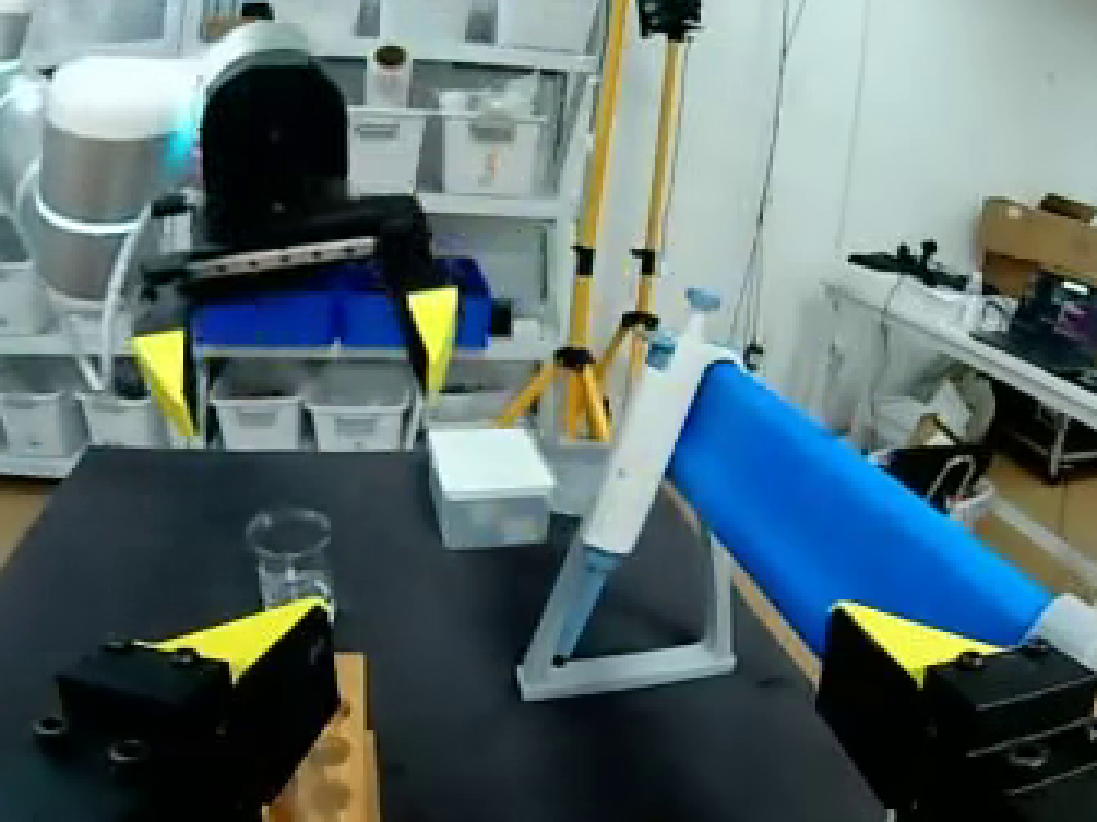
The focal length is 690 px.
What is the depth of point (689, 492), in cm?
33.6
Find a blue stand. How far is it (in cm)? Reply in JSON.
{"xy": [849, 525], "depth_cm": 23.1}
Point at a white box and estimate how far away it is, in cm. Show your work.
Position in the image: (496, 483)
Endpoints: (430, 487), (555, 487)
Span in pixels = 555 - 430 = 125 px
Actual span ≈ 11.3 cm
Distance from the camera = focal length · actual span / span in pixels = 690 · 11.3 / 125 = 62.4 cm
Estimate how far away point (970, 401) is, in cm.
273.1
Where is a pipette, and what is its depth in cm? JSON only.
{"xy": [633, 463], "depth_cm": 34.8}
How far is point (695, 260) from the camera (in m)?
2.597
